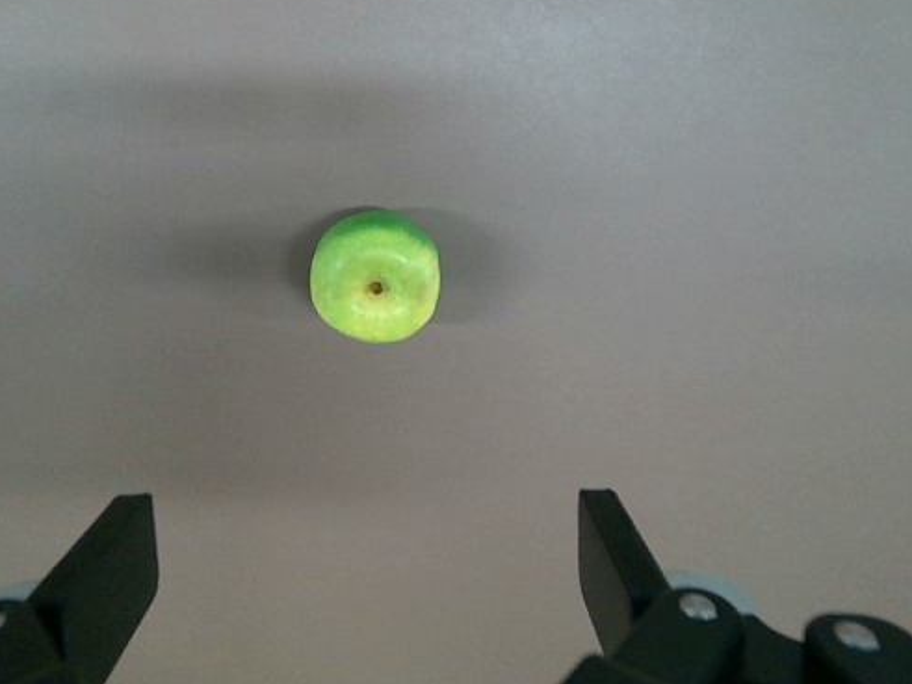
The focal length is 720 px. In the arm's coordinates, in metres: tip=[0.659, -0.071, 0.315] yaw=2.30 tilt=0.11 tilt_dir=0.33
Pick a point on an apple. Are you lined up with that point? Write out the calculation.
Apple: at (376, 263)
Spot straight below the gripper: (410, 249)
Error right in the image: about -0.019 m
Error up in the image: about -0.007 m
Image right, in the arm's axes = (cos(yaw), sin(yaw)) = (cos(2.30), sin(2.30)) = (-0.666, 0.746)
Image up, in the arm's axes = (-sin(yaw), cos(yaw)) = (-0.746, -0.666)
Move = error right * image right + error up * image up = -0.019 * (-0.666, 0.746) + (-0.007) * (-0.746, -0.666) = (0.018, -0.010) m
Goal = tip + move = (0.659, -0.071) + (0.018, -0.010) = (0.677, -0.081) m
Distance to move = sqrt(0.018^2 + (-0.010)^2) = 0.021 m
Lined up (within 0.02 m)? 0.021 >= 0.02, so no
